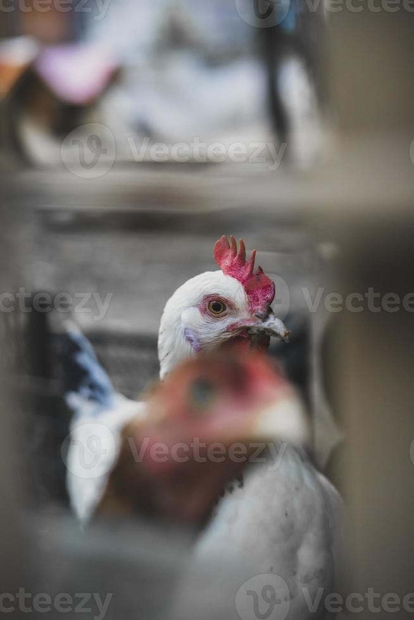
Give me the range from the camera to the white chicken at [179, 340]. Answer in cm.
Roughly 54.9 cm.

